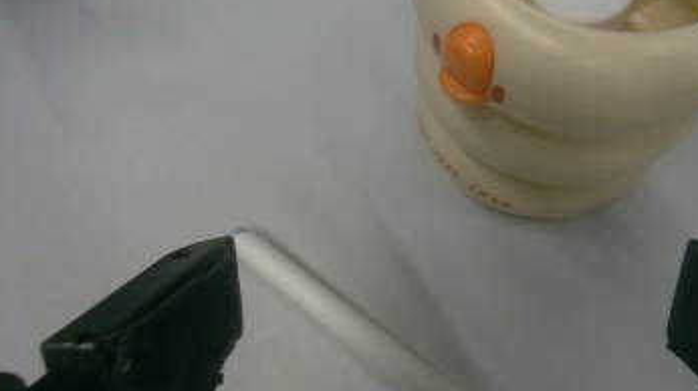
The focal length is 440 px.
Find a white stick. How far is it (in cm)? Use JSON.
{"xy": [360, 335], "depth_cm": 16.9}
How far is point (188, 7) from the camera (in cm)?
23.4
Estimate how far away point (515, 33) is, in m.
0.10
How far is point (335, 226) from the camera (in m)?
0.19
